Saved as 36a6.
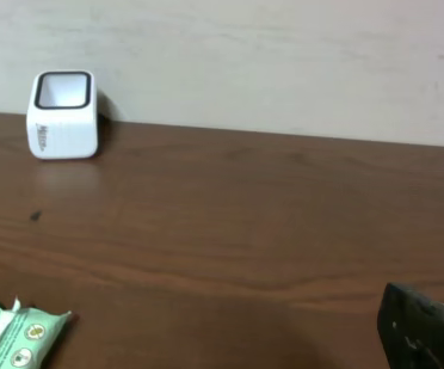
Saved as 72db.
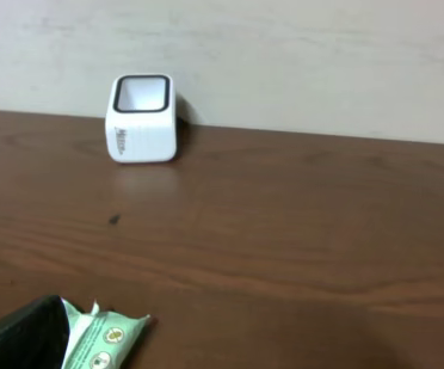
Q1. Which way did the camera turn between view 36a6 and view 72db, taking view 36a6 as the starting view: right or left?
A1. Left

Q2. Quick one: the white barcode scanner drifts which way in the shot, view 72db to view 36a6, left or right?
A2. Left

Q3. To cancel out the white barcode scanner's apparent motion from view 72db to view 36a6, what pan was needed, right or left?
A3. Left

